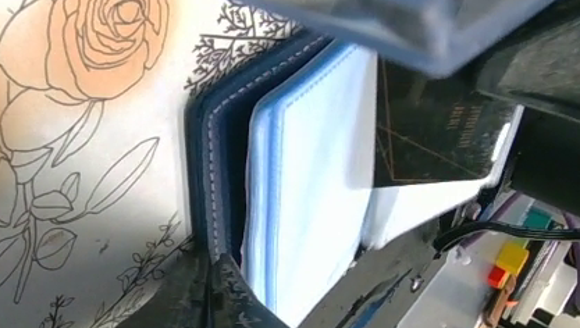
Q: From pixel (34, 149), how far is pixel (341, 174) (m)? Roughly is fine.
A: 0.11
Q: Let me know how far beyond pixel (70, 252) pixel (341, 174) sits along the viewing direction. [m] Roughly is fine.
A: 0.07
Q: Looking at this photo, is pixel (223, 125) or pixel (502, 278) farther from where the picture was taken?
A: pixel (502, 278)
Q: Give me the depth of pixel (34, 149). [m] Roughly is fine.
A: 0.09
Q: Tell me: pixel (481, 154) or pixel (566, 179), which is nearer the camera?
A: pixel (481, 154)
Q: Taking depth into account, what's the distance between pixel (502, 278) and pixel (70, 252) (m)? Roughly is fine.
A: 0.71
